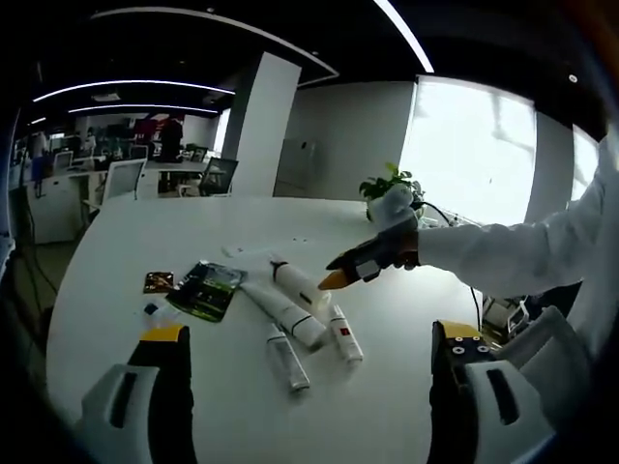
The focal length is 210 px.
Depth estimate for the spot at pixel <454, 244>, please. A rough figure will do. around 247 mm
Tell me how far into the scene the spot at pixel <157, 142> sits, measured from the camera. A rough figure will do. around 2943 mm
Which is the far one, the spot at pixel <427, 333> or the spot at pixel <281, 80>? the spot at pixel <281, 80>
